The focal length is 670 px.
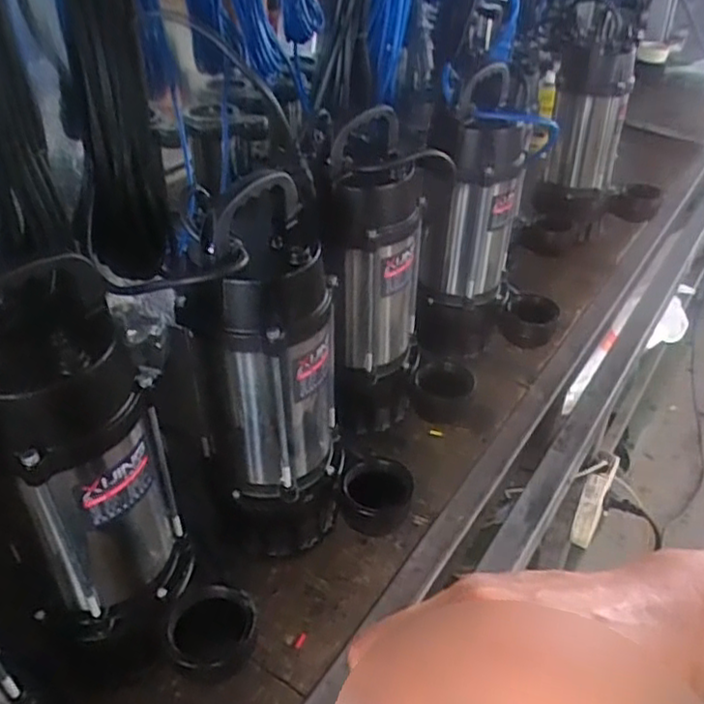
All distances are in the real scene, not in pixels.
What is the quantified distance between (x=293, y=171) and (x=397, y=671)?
0.478 meters

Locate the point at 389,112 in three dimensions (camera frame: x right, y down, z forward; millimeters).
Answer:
(39, -249, 702)

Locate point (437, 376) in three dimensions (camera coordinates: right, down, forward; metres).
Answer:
(0.101, 0.029, 0.793)

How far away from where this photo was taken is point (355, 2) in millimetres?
788

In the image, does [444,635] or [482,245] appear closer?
[444,635]

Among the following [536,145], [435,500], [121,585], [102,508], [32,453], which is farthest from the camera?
[536,145]

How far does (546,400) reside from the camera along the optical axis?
974mm

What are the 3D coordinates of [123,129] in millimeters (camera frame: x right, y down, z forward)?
(-196, -191, 578)

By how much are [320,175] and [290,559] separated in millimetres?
400

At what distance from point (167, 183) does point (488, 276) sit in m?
0.809

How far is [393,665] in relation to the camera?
0.860 feet

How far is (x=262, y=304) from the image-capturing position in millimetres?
540

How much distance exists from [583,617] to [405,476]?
453 mm

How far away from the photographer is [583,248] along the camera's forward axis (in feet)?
4.134

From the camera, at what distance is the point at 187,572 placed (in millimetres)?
610

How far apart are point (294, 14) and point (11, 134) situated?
2.927 feet

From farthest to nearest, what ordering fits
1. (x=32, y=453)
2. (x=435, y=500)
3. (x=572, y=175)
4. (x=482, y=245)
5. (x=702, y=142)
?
1. (x=702, y=142)
2. (x=572, y=175)
3. (x=482, y=245)
4. (x=435, y=500)
5. (x=32, y=453)

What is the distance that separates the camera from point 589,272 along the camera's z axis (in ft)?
4.171

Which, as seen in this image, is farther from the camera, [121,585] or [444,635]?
[121,585]

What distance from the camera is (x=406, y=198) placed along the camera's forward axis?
28.15 inches

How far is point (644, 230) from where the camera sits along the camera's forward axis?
135.1 centimetres

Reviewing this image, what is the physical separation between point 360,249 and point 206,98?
0.737 meters

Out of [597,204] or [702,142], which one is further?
[702,142]
